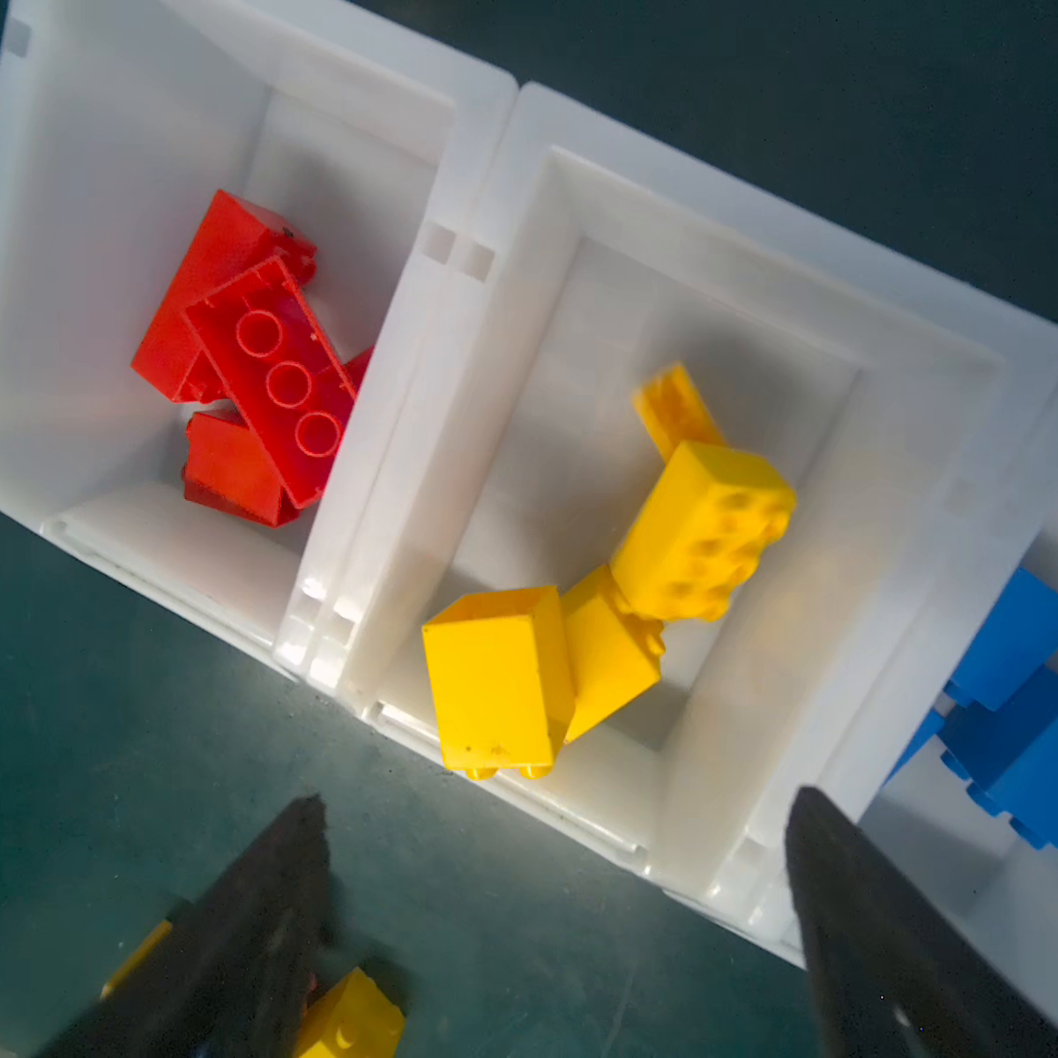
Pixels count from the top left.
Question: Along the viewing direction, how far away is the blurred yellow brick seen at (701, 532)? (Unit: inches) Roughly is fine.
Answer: That's 6 inches.

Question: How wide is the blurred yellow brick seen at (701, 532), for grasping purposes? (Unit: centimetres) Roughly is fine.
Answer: My estimate is 3 centimetres.

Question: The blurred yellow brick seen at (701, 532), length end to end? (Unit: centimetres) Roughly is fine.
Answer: Roughly 5 centimetres at its longest.

